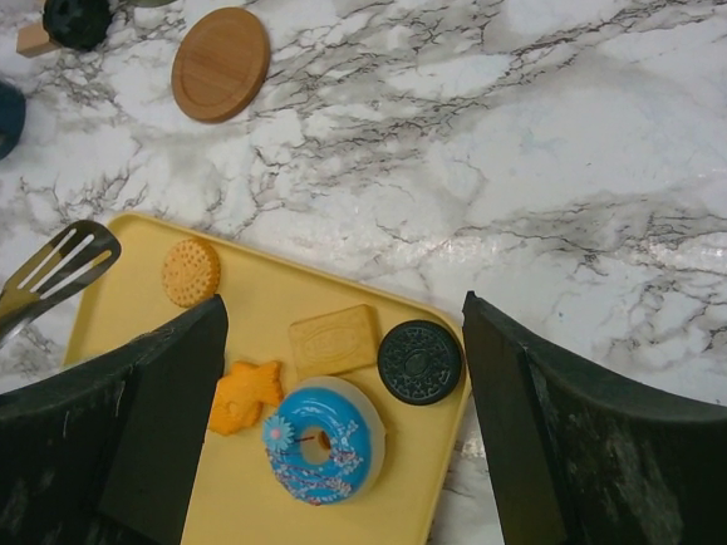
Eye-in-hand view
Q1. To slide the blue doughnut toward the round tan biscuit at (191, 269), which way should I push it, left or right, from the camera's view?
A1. Left

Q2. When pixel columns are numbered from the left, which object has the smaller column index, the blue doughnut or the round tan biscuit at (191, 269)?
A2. The round tan biscuit

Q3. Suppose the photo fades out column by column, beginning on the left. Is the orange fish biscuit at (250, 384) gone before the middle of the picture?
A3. Yes

